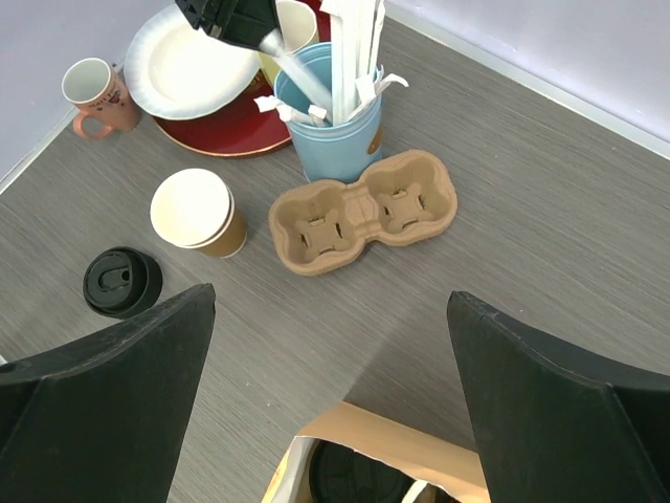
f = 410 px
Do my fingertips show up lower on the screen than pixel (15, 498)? No
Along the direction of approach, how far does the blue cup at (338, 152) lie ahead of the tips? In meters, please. Around 0.279 meters
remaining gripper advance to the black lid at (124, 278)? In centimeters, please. Around 20.9 centimeters
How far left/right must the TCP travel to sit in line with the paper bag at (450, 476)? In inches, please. Right: 2.4 inches
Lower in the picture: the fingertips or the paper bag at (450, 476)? The paper bag at (450, 476)
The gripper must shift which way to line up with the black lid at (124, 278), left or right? Left
